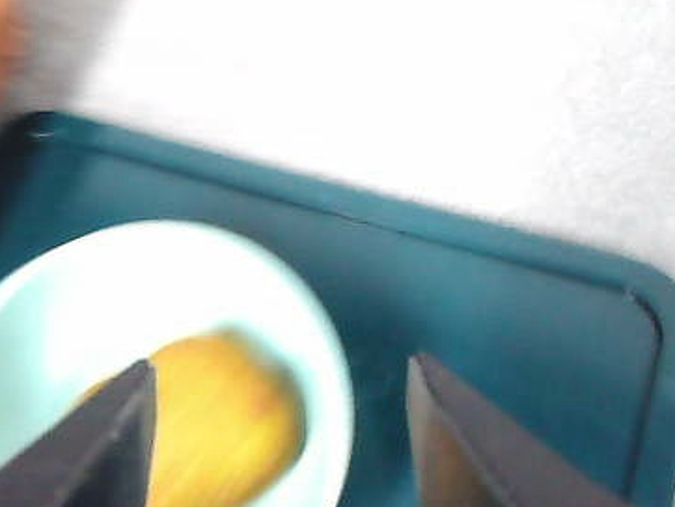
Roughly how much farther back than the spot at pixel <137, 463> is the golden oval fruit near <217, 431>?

13.8 centimetres

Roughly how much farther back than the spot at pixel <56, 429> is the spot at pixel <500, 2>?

23.1 centimetres

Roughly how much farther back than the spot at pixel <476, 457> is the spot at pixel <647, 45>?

22.4 centimetres

